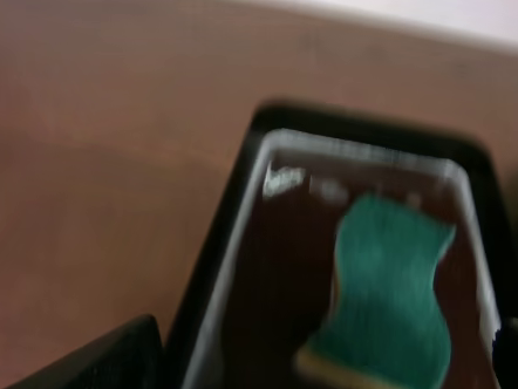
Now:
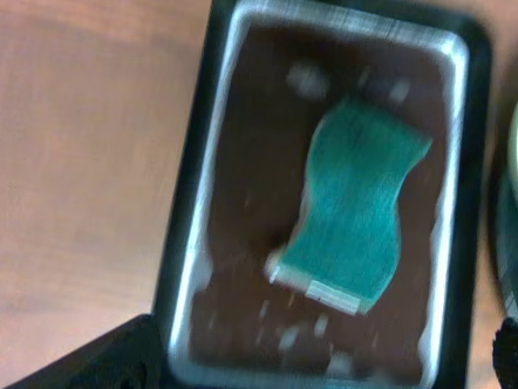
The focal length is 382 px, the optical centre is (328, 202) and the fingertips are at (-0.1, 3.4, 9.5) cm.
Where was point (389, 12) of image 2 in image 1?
[394, 145]
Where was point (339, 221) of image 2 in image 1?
[377, 300]
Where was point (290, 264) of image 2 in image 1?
[322, 352]
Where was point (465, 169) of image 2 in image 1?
[495, 260]
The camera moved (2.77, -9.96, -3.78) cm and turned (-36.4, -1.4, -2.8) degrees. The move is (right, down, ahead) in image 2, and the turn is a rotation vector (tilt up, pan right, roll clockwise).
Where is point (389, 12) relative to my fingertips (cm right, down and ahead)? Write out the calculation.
Same point in image 1: (394, 145)
Lens distortion: small
Without the rotation = (394, 145) rotated by (36.4, 1.4, 2.8) degrees = (443, -174)
Shift in y = -174 - 12 = -186 px
Pixels from centre = -174 - 202 = -376 px
Depth = (focal length * move down - pixels from centre * move ahead) / shift = (382 * (-9.96) - (-376) * (-3.78)) / (-186) = (-3804.72 - 1421.28) / (-186) = -5226 / (-186) = 28.1 cm
Right of the camera = (x - centre x) * depth / focal length = (389 - 328) * 28.1 / 382 = 4.5 cm
Down from the camera = (y - centre y) * depth / focal length = (12 - 202) * 28.1 / 382 = -14.0 cm
Offset = (right, down, depth) - fingertips = (4.5, -14.0, 28.1) - (-0.1, 3.4, 9.5) = (4.6, -17.4, 18.6) cm
Between the fingers? no
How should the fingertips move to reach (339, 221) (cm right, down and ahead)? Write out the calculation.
Same point in image 1: (377, 300)
Lens distortion: small
Without the rotation = (377, 300) rotated by (36.4, 1.4, 2.8) degrees = (390, 50)
Shift in y = 50 - 221 = -171 px
Pixels from centre = 50 - 202 = -152 px
Depth = (focal length * move down - pixels from centre * move ahead) / shift = (382 * (-9.96) - (-152) * (-3.78)) / (-171) = (-3804.72 - 574.56) / (-171) = -4379.28 / (-171) = 25.6 cm
Right of the camera = (x - centre x) * depth / focal length = (339 - 328) * 25.6 / 382 = 0.7 cm
Down from the camera = (y - centre y) * depth / focal length = (221 - 202) * 25.6 / 382 = 1.3 cm
Offset = (right, down, depth) - fingertips = (0.7, 1.3, 25.6) - (-0.1, 3.4, 9.5) = (0.8, -2.1, 16.1) cm
Between the fingers? no
